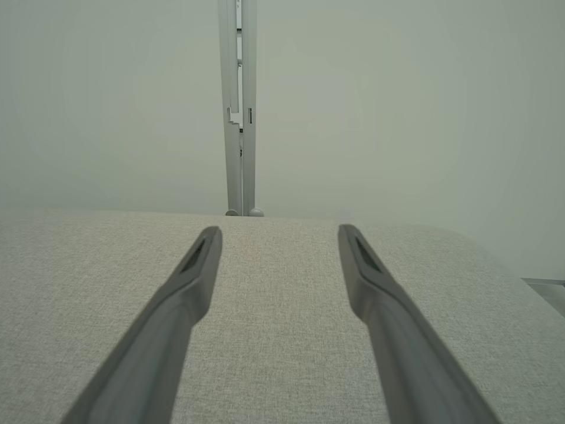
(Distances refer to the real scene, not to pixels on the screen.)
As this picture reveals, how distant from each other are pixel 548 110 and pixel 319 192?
55.0 centimetres

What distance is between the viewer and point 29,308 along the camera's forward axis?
0.857 ft

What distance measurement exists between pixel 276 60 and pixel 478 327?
60.6cm

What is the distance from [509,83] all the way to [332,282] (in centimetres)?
65.1

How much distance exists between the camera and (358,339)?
26.8 centimetres

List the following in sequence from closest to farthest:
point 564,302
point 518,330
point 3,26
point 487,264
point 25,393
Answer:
point 25,393
point 518,330
point 487,264
point 3,26
point 564,302

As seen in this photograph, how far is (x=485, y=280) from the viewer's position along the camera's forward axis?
374 millimetres

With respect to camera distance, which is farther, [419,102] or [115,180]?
[115,180]

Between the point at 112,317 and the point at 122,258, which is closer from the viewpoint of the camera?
the point at 112,317

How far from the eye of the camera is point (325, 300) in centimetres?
30.7

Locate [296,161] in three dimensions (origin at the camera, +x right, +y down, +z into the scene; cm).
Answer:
(3.6, -13.0, 73.8)

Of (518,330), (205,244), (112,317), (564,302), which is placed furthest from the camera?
(564,302)

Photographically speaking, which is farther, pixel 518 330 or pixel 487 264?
pixel 487 264

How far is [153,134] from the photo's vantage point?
2.311 feet

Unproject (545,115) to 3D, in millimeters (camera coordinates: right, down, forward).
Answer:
(602, -222, 664)

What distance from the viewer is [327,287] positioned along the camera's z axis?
327 mm

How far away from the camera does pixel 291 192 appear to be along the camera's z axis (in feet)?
2.554

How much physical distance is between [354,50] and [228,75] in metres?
0.280

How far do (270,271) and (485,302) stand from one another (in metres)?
0.248

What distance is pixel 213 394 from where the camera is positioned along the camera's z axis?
21.1cm

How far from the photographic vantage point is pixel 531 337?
0.293 metres

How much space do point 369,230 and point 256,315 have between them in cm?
25.9

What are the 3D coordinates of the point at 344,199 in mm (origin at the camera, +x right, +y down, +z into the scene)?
(164, -34, 781)
